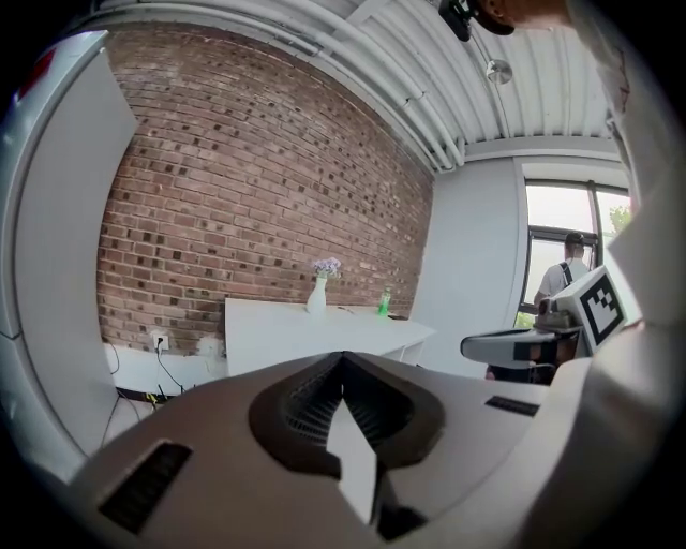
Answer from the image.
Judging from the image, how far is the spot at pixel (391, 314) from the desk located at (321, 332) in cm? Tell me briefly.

Roughly 76.7 cm in a straight line.

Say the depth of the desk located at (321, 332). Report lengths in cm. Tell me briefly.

The desk located at (321, 332) sits about 65.3 cm away.

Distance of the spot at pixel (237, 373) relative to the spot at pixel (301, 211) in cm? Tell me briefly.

About 88.1 cm apart.

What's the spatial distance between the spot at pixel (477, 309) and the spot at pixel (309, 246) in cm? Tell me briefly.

It's about 173.7 cm.

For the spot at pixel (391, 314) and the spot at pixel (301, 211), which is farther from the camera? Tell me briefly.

I think the spot at pixel (391, 314).

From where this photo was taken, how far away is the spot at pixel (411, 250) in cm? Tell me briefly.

Depth: 172.0 cm.

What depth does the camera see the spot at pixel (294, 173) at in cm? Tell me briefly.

Maybe 85.7 cm.

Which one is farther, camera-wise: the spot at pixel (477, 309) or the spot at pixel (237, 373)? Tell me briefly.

The spot at pixel (477, 309), I'd say.

